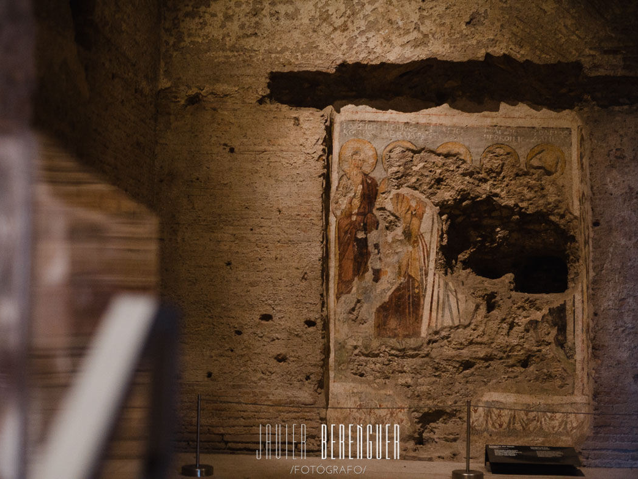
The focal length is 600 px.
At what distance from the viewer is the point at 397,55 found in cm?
495

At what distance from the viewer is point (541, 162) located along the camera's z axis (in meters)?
5.01

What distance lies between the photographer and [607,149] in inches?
192

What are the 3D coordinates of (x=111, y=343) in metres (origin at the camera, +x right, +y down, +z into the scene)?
(-0.51, 0.25, 1.49)

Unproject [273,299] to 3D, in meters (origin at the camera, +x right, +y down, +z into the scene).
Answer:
(-0.36, 0.48, 4.86)

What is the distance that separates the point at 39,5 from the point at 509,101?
143 inches

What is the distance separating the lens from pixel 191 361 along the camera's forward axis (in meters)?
4.84

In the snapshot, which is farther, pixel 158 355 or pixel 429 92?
pixel 429 92

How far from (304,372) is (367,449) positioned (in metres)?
0.77

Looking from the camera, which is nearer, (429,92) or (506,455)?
(506,455)

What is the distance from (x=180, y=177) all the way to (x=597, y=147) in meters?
3.43

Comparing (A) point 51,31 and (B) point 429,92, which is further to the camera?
(B) point 429,92

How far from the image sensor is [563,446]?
4663mm

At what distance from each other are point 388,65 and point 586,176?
1857mm

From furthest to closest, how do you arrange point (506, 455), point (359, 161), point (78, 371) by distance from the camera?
point (359, 161)
point (506, 455)
point (78, 371)

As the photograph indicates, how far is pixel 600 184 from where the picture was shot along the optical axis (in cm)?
484

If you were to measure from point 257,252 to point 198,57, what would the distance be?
1733 millimetres

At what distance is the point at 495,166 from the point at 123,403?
4.16m

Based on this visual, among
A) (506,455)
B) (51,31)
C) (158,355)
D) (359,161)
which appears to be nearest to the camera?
(158,355)

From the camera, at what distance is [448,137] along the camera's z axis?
5085 millimetres

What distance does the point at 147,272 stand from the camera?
2521 mm

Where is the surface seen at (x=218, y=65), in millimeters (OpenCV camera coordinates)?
(-841, -1459, 5076)

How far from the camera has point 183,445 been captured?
4.77 m
